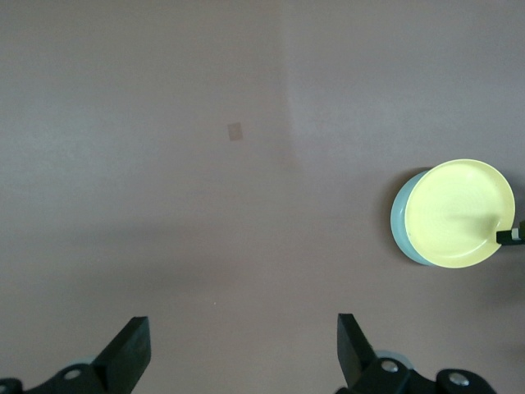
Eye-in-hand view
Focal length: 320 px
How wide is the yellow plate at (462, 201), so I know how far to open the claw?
around 6.5 inches
